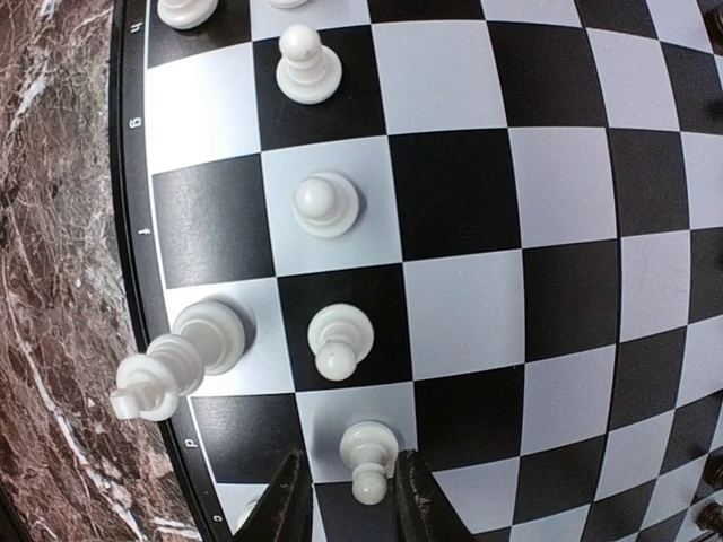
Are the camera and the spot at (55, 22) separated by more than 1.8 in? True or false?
True.
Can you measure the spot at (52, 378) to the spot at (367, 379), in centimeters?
12.8 cm.
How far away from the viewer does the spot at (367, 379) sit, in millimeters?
99 mm.
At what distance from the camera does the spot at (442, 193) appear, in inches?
3.6 in.
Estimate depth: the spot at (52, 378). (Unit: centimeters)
12.1 cm.
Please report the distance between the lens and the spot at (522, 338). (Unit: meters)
0.096 m.
